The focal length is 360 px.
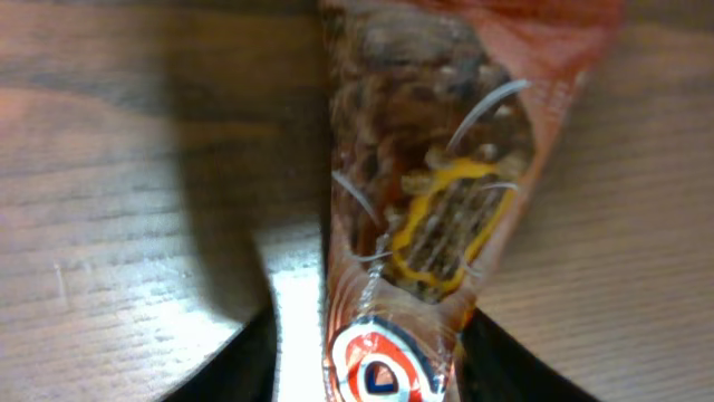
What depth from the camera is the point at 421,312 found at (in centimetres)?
7.5

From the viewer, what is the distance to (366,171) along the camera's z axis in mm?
67

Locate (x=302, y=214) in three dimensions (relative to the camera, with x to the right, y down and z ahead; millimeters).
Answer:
(-12, 4, 88)

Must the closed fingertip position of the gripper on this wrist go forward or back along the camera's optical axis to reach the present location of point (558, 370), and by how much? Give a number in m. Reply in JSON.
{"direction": "forward", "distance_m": 0.035}

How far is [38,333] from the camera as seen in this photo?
87mm

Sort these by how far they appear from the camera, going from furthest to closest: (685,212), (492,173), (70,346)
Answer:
(685,212)
(70,346)
(492,173)

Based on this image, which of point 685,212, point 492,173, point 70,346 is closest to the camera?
point 492,173

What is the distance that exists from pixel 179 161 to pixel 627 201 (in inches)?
4.79

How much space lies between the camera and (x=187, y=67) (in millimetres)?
71

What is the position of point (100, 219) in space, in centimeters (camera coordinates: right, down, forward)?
(-5.6, 0.4, 8.0)

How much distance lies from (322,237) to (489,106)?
0.163ft

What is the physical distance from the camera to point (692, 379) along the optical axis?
0.147 metres

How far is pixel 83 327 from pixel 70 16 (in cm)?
7.1

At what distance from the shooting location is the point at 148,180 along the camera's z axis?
0.257 feet

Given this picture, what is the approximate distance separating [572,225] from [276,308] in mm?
88

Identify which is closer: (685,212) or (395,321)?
(395,321)

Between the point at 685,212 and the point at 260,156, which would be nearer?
the point at 260,156

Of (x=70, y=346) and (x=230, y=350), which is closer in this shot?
(x=230, y=350)

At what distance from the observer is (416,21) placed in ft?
0.192

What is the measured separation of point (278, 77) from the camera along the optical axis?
75 mm

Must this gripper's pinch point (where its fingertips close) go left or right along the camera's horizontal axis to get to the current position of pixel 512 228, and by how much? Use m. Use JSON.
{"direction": "right", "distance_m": 0.045}

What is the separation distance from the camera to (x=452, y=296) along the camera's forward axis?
0.074 m

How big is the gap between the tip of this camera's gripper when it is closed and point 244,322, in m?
0.029

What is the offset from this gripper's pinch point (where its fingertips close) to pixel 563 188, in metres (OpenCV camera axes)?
(0.058, -0.038, 0.005)

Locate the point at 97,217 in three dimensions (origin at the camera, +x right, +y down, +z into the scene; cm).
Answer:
(-5.6, 0.4, 7.9)

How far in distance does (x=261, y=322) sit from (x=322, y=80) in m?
0.054

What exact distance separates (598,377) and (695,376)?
0.159ft
